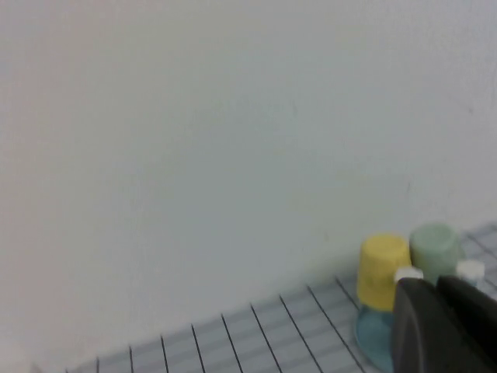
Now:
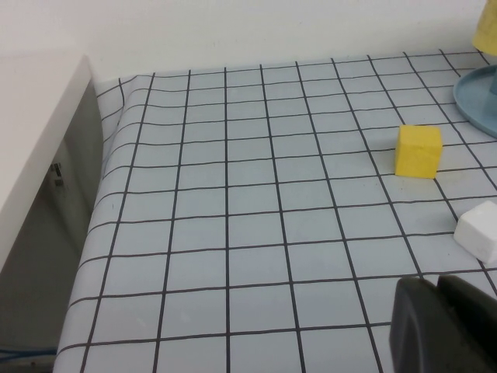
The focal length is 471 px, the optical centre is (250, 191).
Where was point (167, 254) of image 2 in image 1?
out of view
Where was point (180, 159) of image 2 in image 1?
out of view
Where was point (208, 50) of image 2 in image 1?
[143, 325]
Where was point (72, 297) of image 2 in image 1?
out of view
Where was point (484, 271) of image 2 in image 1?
out of view
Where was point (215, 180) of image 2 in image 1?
out of view
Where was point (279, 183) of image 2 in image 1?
out of view
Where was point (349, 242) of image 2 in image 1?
out of view
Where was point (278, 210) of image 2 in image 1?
out of view
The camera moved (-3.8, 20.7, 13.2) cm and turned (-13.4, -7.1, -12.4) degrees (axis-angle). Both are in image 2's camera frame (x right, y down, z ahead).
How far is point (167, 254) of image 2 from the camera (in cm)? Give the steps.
Match in image 1: out of view, so can't triangulate
Depth ≈ 41.6 cm
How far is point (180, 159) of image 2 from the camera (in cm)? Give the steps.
Match in image 1: out of view, so can't triangulate
Depth ≈ 52.9 cm
